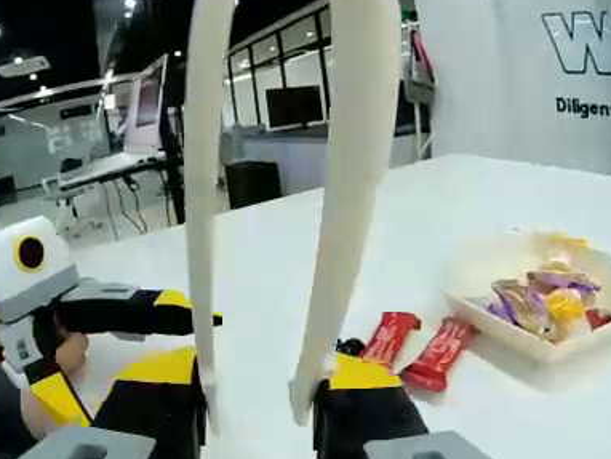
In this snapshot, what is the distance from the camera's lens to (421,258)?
420 mm

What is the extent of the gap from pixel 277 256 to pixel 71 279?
0.945 ft

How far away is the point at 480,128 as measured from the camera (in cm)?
225.2

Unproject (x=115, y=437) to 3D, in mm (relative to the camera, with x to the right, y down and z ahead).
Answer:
(-36, 44, 52)

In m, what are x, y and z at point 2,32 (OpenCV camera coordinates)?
(-3.476, -2.277, 2.215)

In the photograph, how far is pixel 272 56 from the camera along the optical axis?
15.526ft

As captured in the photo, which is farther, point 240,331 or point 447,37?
point 447,37

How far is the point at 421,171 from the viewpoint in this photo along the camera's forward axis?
2.976 feet

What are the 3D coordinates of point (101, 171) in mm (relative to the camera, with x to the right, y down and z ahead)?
(-470, -129, 674)

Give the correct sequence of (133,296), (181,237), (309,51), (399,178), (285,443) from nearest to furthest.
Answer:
(285,443) → (133,296) → (181,237) → (399,178) → (309,51)

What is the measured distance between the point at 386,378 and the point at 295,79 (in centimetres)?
501.8

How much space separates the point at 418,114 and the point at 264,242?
2418mm

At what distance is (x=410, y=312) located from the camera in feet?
0.94

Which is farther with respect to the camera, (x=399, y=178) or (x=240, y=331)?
(x=399, y=178)

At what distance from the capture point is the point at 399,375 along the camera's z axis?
22.8 cm

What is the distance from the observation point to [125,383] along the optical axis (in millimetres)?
73

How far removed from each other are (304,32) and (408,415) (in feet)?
16.30

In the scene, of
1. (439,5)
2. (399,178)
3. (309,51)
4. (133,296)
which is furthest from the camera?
(309,51)

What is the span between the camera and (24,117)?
3.68 m

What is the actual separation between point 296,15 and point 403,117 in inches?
109.15

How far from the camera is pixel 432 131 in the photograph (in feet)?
8.44

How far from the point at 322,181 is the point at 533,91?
181.2cm

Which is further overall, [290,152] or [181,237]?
[290,152]
